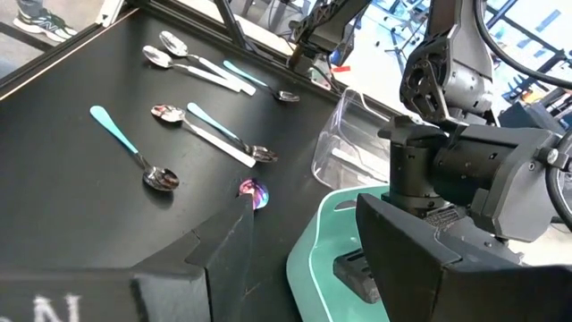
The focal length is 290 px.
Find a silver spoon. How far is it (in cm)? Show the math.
Position in the image: (256, 151)
Edges: (188, 109), (273, 161)
Apparent span = √((273 − 188)² + (161 − 109)²) = 100 px
Physical span ≈ 16.3 cm
Depth = focal length × physical span ÷ apparent span = 290 × 16.3 ÷ 100 = 47.3 cm
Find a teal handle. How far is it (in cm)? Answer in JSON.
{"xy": [98, 112], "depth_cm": 39.6}
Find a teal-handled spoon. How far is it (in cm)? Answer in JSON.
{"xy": [282, 95], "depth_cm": 59.7}
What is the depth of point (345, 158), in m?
0.555
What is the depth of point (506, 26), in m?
3.741
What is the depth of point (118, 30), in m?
0.524
